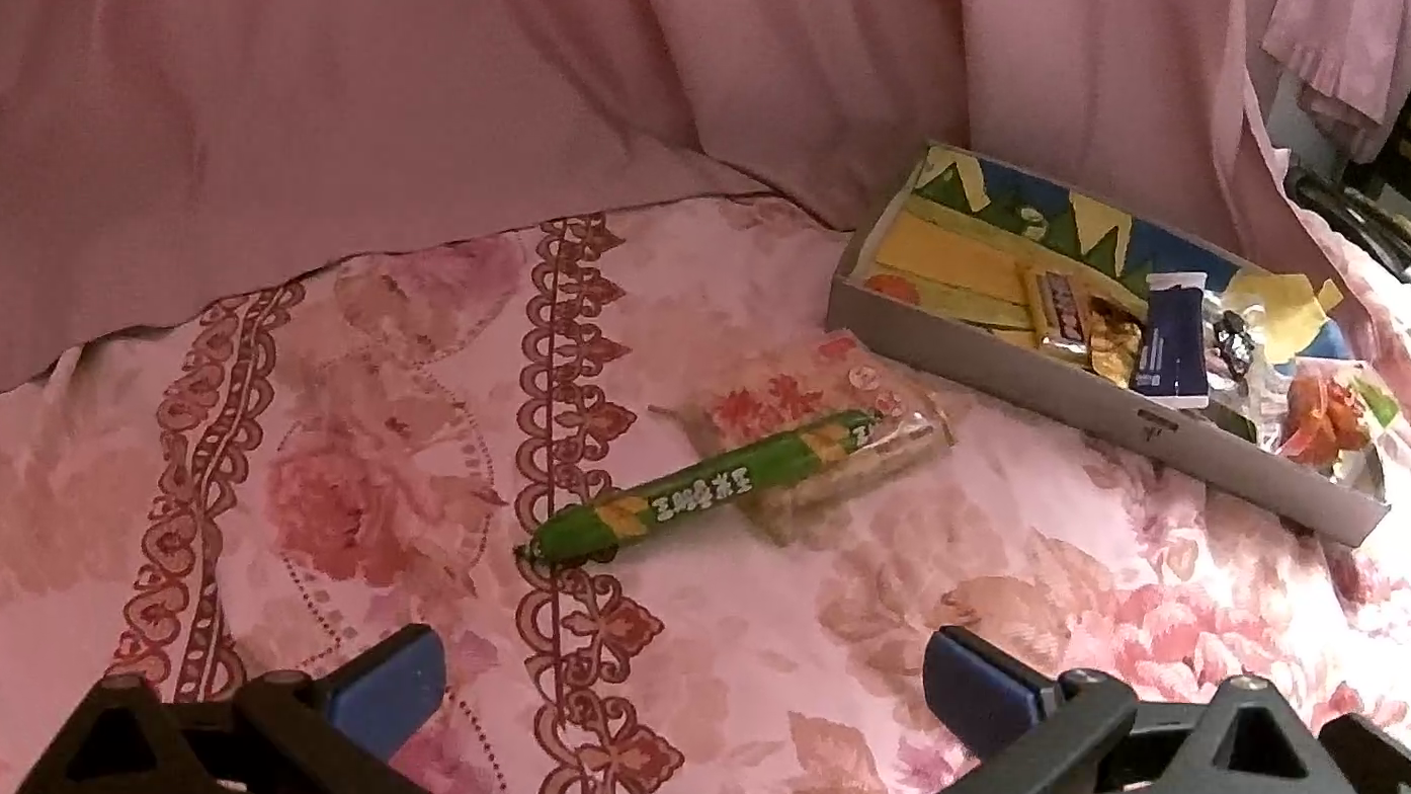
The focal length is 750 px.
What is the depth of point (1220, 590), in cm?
28.8
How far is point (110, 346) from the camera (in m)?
0.311
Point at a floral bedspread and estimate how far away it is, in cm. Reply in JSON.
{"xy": [288, 475], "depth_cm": 28.3}
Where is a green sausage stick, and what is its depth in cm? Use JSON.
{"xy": [783, 457], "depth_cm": 28.2}
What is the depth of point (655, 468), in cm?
31.2
